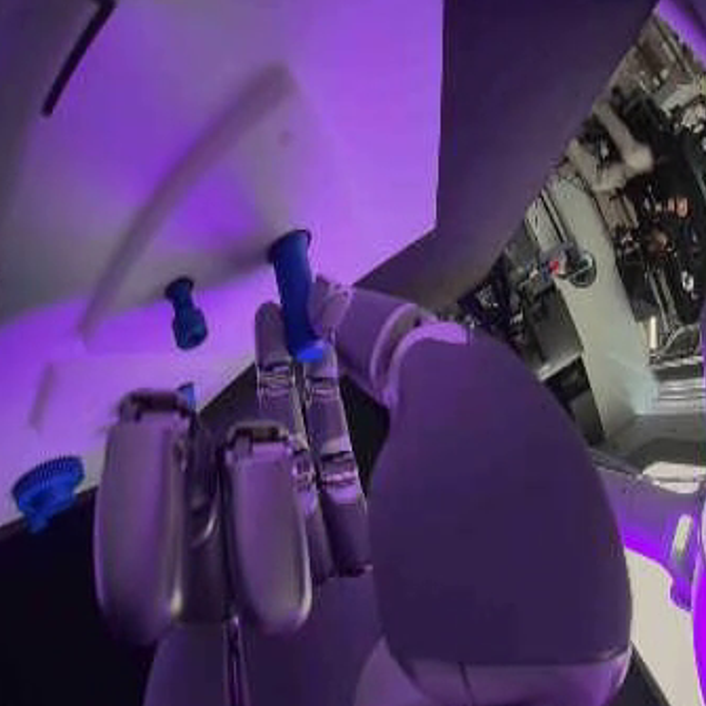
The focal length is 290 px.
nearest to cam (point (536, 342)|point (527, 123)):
Point (527, 123).
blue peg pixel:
(289, 287)
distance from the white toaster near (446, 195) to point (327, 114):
No white toaster in view.
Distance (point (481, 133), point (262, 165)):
12 centimeters.
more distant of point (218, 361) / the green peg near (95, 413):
Green peg not found.
